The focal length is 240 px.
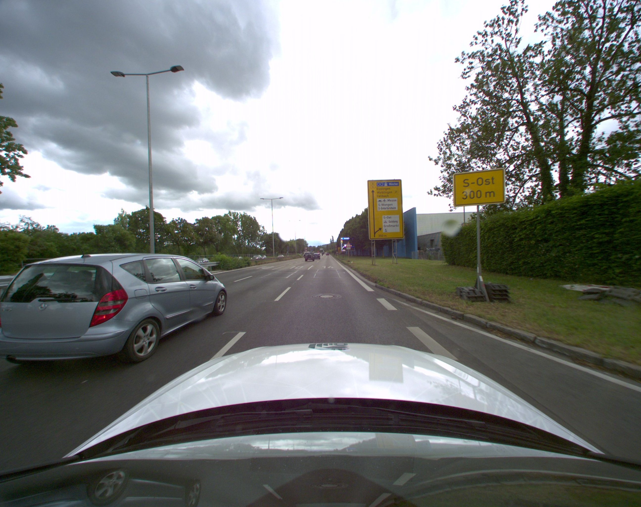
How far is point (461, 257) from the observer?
15.9 metres

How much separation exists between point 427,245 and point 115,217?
67.9 meters

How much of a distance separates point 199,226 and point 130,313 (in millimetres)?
65006

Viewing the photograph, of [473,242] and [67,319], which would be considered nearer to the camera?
[67,319]

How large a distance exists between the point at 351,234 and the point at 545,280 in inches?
1857

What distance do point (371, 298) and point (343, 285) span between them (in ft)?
9.80

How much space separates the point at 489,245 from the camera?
12.5m

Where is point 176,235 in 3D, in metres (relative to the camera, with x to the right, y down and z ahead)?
(-31.30, -3.44, 50.52)

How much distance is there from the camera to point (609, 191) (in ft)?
23.0

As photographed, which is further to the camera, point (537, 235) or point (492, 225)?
point (492, 225)

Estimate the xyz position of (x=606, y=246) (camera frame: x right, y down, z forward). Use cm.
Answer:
(840, -16, 717)

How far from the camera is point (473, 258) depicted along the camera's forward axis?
14.0 meters

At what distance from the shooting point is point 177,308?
4.26 meters

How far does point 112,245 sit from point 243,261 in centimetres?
1744

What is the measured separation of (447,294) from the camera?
7.07m

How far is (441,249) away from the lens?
726 inches

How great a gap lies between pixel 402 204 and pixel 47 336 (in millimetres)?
23079

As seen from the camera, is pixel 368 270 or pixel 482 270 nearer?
pixel 482 270

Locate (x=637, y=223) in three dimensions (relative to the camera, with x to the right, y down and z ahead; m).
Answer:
(8.34, -0.75, 6.41)

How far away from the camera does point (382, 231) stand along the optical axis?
22.4m

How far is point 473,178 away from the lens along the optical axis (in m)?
6.46

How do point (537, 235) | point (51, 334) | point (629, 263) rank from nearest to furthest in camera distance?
point (51, 334), point (629, 263), point (537, 235)

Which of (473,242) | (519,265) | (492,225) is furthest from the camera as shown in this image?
(473,242)
